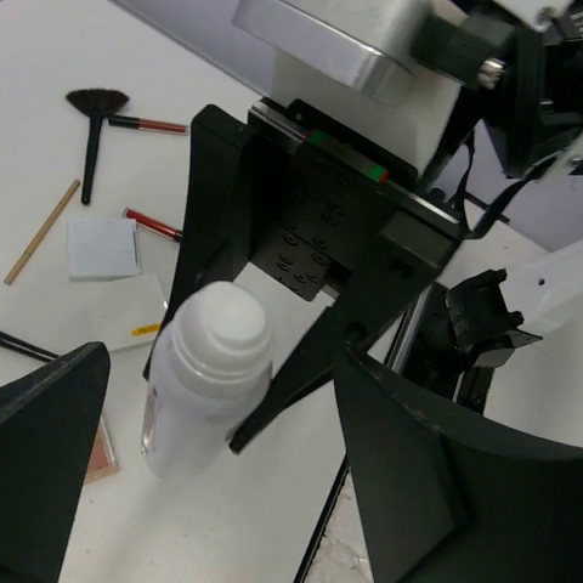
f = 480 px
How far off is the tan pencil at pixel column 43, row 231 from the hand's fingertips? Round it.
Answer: 43 cm
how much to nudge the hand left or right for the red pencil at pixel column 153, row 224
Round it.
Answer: left: 9 cm
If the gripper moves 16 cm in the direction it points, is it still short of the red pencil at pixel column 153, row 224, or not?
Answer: yes
